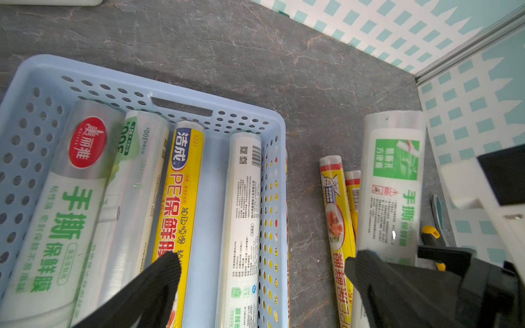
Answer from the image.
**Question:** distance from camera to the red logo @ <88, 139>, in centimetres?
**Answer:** approximately 18.8 cm

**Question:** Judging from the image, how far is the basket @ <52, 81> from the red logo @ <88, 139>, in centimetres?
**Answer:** approximately 5.6 cm

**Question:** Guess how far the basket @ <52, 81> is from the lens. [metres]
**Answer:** approximately 0.174 m

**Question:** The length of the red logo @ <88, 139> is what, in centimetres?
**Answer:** approximately 5.0 cm

